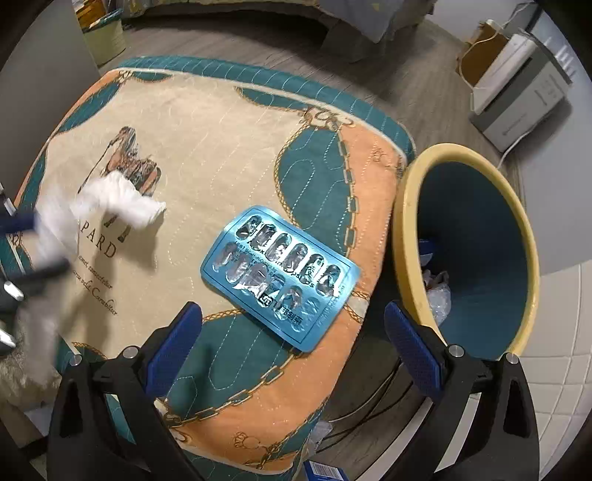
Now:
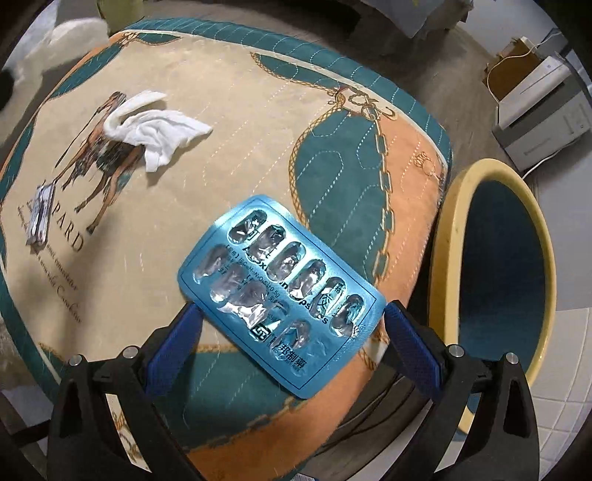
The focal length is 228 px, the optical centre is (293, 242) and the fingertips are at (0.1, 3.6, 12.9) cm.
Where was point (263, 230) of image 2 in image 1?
[260, 229]
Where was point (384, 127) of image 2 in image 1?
[345, 135]
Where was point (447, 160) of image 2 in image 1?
[405, 152]
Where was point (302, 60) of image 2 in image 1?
[276, 88]
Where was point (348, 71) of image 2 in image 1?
[313, 93]
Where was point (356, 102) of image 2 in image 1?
[321, 118]
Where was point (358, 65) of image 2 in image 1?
[321, 86]
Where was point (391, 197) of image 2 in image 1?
[354, 187]
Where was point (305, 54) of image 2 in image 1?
[278, 83]
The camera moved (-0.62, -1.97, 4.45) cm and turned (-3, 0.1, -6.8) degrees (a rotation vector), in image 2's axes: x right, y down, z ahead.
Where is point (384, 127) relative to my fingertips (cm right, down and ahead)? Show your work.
Same point in image 1: (345, 135)
Lens distortion: too large to triangulate
Estimated depth: about 14.3 cm
Right of the camera: about 6.7 cm
Down from the camera: about -8.4 cm
Offset = (right, down, depth) - fingertips = (6.7, -8.4, 14.3) - (0.1, 3.6, 12.9) = (6.6, -12.0, 1.4) cm
Between the fingers? no
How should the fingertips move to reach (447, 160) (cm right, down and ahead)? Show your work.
Same point in image 1: (405, 152)
Lens distortion: too large to triangulate
Estimated depth: about 15.9 cm
Right of the camera: about 13.7 cm
Down from the camera: about -7.3 cm
Offset = (right, down, depth) - fingertips = (13.7, -7.3, 15.9) - (0.1, 3.6, 12.9) = (13.6, -10.9, 3.0) cm
Between the fingers? no
